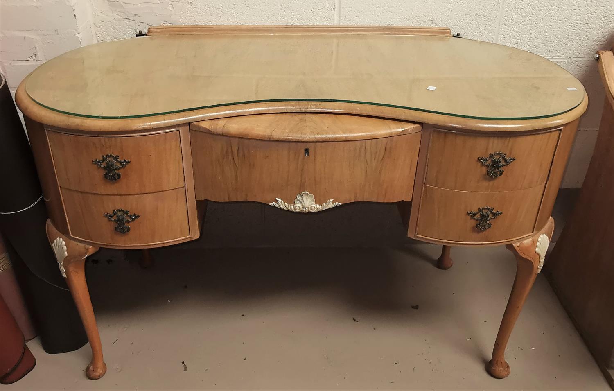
Input: If you measured the longest edge of the walnut dressing table at x=299, y=137 and of the curved back rail at x=301, y=29, which would be greater?
Output: That's the walnut dressing table.
Input: Tell me the actual length of the glass top panel at x=301, y=77. Round it.
Output: It's 4 ft long.
Input: Estimate the true distance between the curved back rail at x=301, y=29 and the walnut dressing table at x=299, y=137. Round it.
Output: It's about 2 ft.
Input: Which is the far one, the walnut dressing table at x=299, y=137 or the curved back rail at x=301, y=29?
Output: The curved back rail sits farther back.
